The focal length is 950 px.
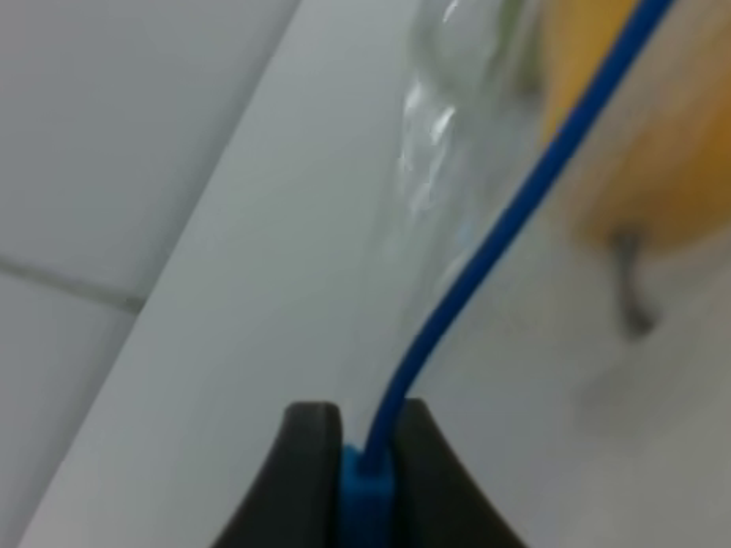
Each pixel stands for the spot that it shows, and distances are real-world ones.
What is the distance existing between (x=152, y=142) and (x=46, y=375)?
5.40 inches

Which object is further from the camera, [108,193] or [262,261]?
[108,193]

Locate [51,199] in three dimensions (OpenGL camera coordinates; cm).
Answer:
(-15.9, 3.7, -48.0)

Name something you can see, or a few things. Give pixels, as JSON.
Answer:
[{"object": "blue zip strip", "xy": [542, 163]}]

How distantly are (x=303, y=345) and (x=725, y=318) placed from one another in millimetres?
165

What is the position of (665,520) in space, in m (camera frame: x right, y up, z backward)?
(0.057, -0.047, -0.187)

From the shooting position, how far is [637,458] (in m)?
0.195

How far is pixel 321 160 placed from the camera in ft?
1.185

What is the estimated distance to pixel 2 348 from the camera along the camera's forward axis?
497 mm

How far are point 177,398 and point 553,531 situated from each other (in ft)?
0.724

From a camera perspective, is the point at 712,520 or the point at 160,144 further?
the point at 160,144

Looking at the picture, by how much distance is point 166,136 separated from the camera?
489 mm

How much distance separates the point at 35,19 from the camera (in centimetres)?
45.2

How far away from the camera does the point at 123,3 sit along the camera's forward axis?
18.23 inches

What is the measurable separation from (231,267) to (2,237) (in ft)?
0.506

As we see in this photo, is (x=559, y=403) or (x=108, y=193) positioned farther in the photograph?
(x=108, y=193)

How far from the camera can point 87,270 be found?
19.61 inches

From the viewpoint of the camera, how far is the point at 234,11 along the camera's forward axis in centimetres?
48.1
